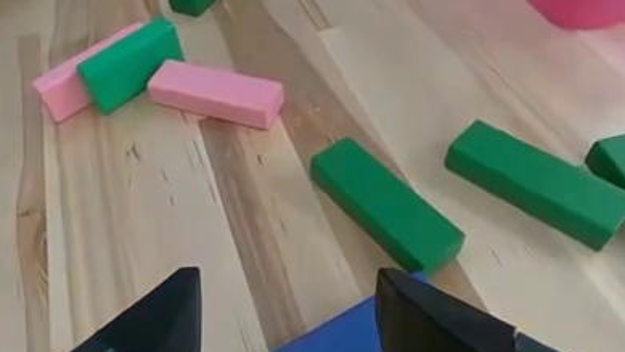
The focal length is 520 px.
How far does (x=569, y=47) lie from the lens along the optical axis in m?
0.31

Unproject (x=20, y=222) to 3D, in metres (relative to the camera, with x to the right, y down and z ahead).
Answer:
(-0.147, 0.023, 0.248)

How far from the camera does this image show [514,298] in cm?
21.6

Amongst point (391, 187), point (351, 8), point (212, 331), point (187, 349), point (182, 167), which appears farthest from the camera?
point (351, 8)

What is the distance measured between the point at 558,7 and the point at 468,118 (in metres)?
0.10

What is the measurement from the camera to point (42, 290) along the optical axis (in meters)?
0.22

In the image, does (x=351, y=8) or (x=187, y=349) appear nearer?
(x=187, y=349)

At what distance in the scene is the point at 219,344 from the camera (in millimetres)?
206

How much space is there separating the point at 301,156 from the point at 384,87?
0.221ft

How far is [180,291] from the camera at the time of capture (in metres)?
0.09

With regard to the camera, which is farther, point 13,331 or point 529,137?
point 529,137

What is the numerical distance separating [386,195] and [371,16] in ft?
0.51

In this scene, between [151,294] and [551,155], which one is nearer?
[151,294]

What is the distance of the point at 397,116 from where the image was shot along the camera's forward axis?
11.19 inches

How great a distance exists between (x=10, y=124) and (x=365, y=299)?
23.4 centimetres

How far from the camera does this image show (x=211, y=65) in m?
0.32

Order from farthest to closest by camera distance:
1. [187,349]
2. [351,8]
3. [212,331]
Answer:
[351,8] → [212,331] → [187,349]

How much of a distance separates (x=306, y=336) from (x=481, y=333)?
12.3 cm

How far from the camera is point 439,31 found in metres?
0.33

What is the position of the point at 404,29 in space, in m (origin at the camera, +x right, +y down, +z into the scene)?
(0.055, -0.089, 0.333)

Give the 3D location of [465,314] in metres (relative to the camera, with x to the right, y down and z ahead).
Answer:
(0.024, 0.022, 0.086)

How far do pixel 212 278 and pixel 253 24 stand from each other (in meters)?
0.19

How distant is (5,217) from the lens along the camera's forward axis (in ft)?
0.82
